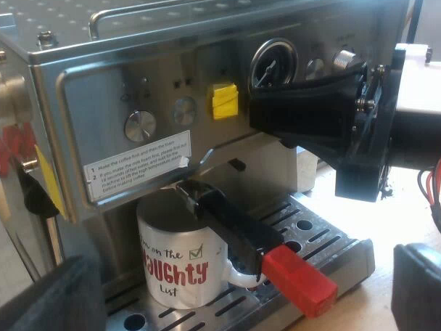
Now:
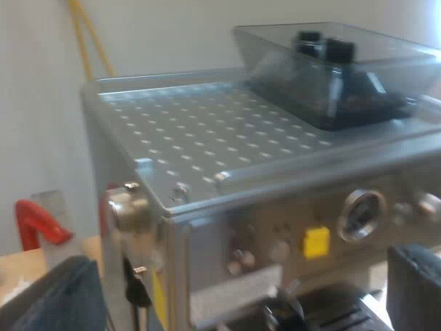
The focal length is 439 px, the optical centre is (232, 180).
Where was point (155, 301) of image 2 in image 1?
[47, 186]
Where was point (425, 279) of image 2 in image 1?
on the gripper
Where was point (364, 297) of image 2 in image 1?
[294, 193]
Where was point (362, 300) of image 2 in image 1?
[291, 196]
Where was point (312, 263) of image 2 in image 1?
[223, 128]
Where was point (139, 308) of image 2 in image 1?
[47, 220]
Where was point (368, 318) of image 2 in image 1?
[298, 210]
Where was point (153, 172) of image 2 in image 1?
[16, 26]
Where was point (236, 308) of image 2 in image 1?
[144, 183]
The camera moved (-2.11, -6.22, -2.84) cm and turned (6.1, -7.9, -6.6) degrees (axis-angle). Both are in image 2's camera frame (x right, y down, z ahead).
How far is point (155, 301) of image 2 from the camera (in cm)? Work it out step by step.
Same point in image 1: (47, 186)
Lens distortion: small
Without the rotation = (47, 186) rotated by (-6.1, 7.9, 6.6) degrees = (112, 214)
Shift in y = 214 - 301 = -87 px
Pixels from centre = 214 - 180 = 34 px
Depth = (focal length * move down - pixels from centre * move ahead) / shift = (439 * (-6.22) - 34 * (-2.84)) / (-87) = (-2730.58 - (-96.56)) / (-87) = -2634.02 / (-87) = 30.3 cm
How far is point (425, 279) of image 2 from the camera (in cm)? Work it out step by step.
Same point in image 1: it moves with the camera, so can't triangulate
Estimated depth ≈ 9.8 cm
